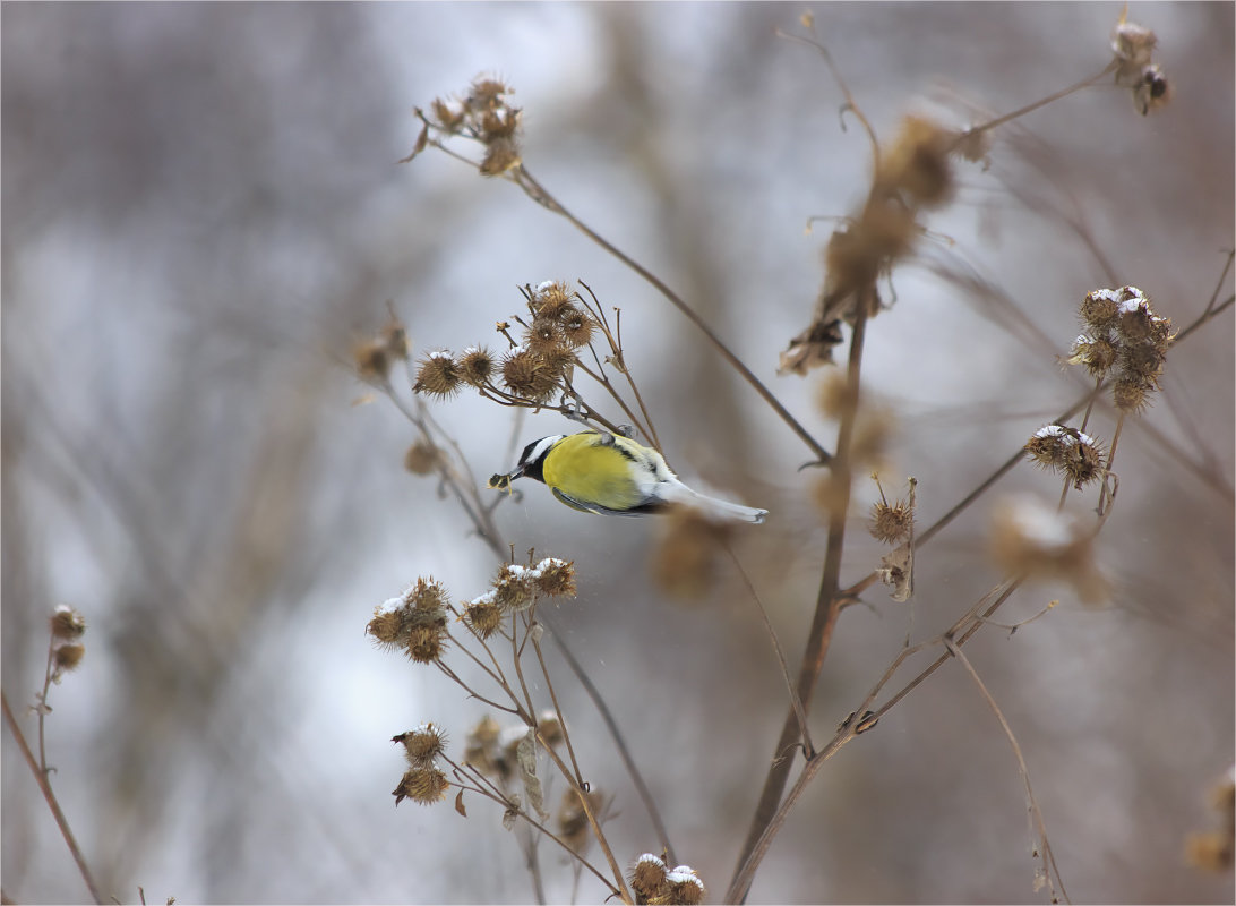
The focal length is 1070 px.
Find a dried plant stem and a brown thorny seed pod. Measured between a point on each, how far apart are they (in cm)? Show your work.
Dried plant stem: pixel (826, 607), depth ~ 51.7 cm
Brown thorny seed pod: pixel (1123, 343), depth ~ 48.5 cm
Gap across the image ~ 17.8 cm
Depth gap = 51.7 - 48.5 = 3.2 cm
Distance = sqrt(gap across the image**2 + depth gap**2) = sqrt(17.8**2 + 3.2**2) = 18.1 cm
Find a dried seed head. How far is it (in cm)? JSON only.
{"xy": [1046, 546], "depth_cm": 38.3}
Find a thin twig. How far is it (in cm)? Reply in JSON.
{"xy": [779, 658], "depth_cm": 48.3}
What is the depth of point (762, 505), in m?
0.450
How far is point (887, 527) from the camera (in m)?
0.498
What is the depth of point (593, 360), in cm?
54.5
